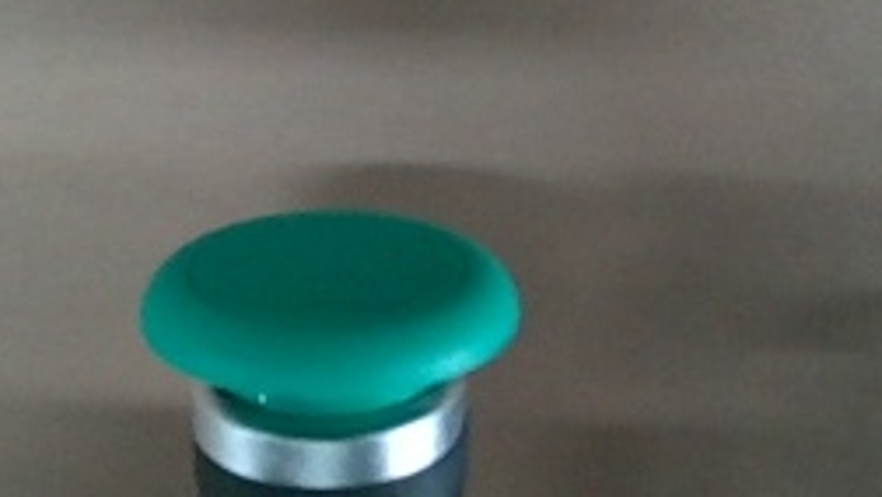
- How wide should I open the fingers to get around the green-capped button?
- Approx. 3.9 cm.
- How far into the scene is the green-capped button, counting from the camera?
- Approx. 13.9 cm.
